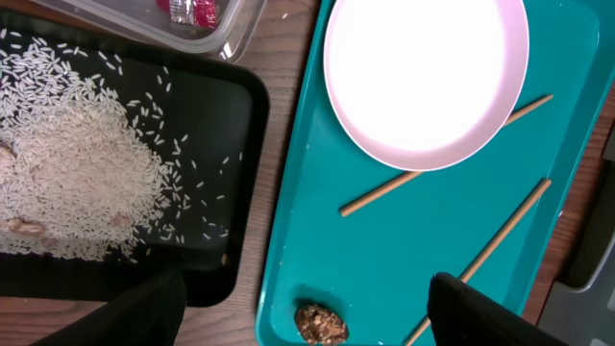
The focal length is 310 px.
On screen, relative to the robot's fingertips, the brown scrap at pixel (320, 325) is lower.
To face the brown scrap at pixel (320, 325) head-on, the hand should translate 1.2cm to the right and 18.2cm down.
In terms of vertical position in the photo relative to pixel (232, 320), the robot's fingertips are further up.
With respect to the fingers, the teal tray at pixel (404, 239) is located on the right.
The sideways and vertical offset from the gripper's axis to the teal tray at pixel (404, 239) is 9.8cm to the right and 12.8cm down.
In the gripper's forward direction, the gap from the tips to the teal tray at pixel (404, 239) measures 18.5cm.
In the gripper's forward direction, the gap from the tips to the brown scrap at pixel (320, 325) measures 12.7cm.
